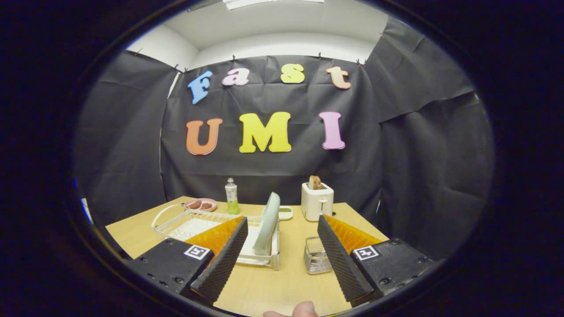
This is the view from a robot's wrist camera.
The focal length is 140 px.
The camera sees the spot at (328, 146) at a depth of 79.4cm.
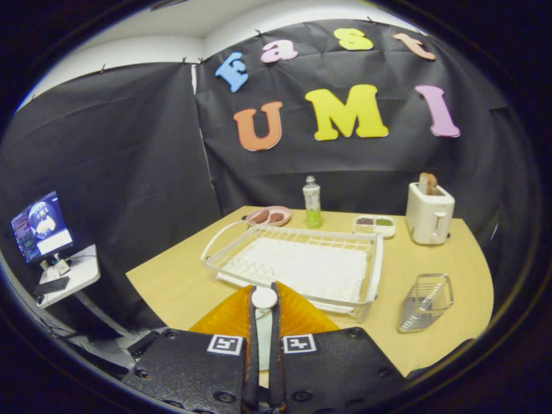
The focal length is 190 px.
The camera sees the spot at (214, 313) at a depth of 9.2cm.
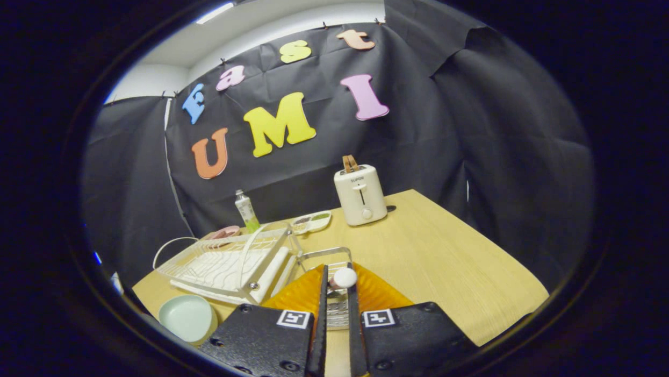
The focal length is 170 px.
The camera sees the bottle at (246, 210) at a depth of 57.1cm.
